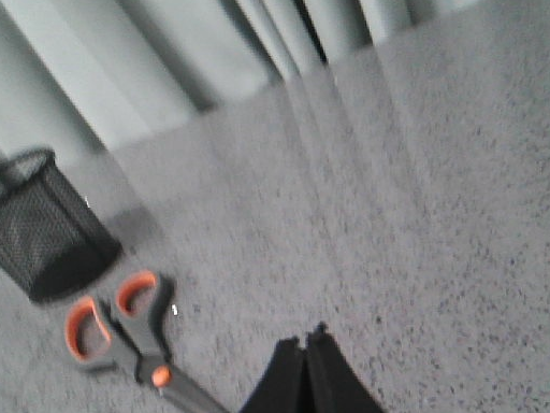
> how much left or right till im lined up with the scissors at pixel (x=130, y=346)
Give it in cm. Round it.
11 to the left
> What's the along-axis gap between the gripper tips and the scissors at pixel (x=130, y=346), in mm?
184
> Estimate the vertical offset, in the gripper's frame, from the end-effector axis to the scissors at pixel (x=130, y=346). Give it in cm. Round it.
11 down
